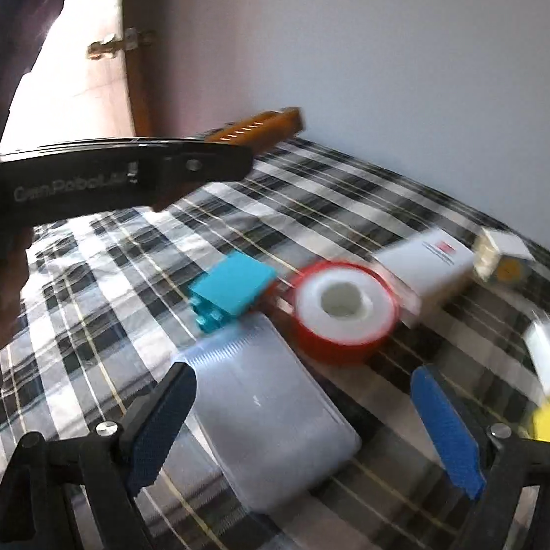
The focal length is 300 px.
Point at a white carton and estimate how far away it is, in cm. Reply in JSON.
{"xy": [427, 263], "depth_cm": 17.3}
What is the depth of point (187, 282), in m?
0.189
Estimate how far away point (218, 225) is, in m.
0.239
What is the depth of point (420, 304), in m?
0.160
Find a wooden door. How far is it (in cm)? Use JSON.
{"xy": [120, 66], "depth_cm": 44.4}
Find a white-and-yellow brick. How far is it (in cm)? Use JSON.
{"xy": [501, 256], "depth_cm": 18.6}
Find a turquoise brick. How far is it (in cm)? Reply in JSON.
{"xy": [229, 291], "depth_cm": 14.7}
